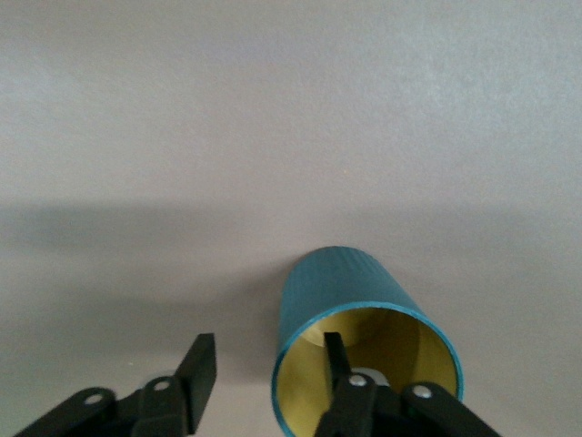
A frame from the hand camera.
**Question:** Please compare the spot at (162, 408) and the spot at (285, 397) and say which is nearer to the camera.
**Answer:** The spot at (162, 408)

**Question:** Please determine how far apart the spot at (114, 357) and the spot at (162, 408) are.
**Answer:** About 0.178 m

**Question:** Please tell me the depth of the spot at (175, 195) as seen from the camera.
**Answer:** About 0.224 m

